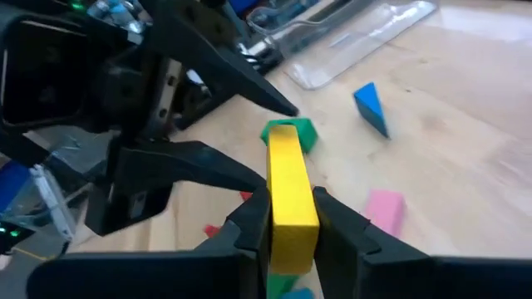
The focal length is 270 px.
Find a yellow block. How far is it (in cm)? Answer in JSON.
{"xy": [296, 223], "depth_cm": 8.3}
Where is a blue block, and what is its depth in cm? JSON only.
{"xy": [366, 96], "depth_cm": 28.2}
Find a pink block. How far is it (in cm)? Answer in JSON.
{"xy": [385, 208], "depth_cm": 20.9}
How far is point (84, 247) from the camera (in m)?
0.421
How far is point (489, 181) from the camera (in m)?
0.197
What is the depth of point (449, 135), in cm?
23.7
